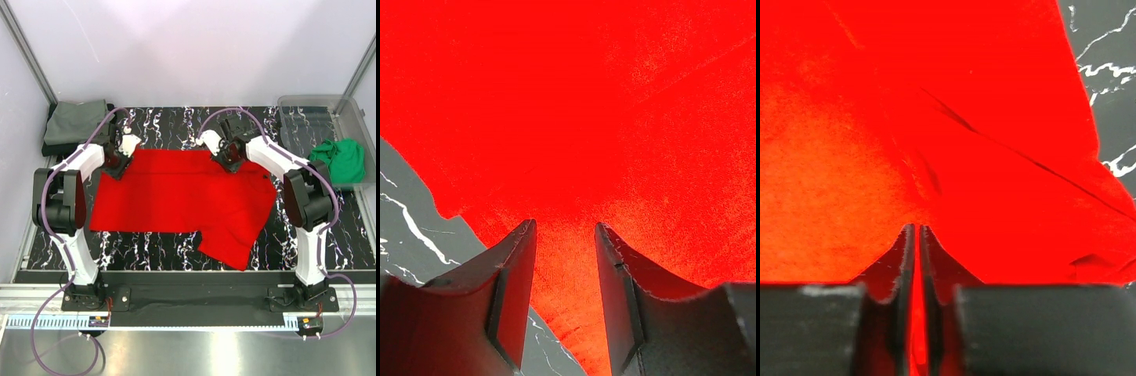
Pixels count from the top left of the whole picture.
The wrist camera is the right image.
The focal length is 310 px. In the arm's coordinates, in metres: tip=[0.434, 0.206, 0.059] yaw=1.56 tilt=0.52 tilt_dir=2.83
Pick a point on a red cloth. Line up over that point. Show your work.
Red cloth: at (823, 141)
Spot straight below the gripper: (904, 196)
Error right in the picture ≈ -0.044 m
Error up in the picture ≈ 0.036 m
Picture right, in the arm's axes = (cos(yaw), sin(yaw)) = (cos(1.56), sin(1.56)) = (0.011, 1.000)
Picture up, in the arm's axes = (-sin(yaw), cos(yaw)) = (-1.000, 0.011)
Move = error right * picture right + error up * picture up = -0.044 * (0.011, 1.000) + 0.036 * (-1.000, 0.011) = (-0.036, -0.044) m
Goal = tip + move = (0.434, 0.206) + (-0.036, -0.044) = (0.398, 0.162) m
Length of the move = sqrt((-0.036)^2 + (-0.044)^2) = 0.057 m
Lined up to begin with (within 0.02 m)? 0.057 >= 0.02, so no
